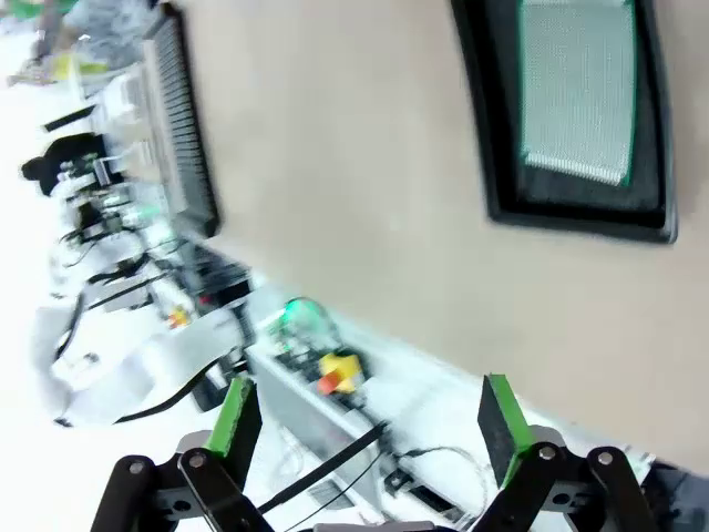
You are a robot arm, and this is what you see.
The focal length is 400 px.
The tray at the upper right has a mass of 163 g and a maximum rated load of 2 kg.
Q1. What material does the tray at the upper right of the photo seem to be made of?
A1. Plastic

Q2. The point at <408, 254> and the spot at <578, 90>: which of them is farther from the lens?
A2. point at <408, 254>

Q3. What is the distance between the point at <173, 125> and the spot at <578, 90>, measured point to point? [centimetres] Number only.
A3. 79.5

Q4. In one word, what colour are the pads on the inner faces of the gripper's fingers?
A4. Green

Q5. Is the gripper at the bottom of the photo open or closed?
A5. It is open

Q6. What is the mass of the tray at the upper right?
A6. The mass of the tray is 163 g.

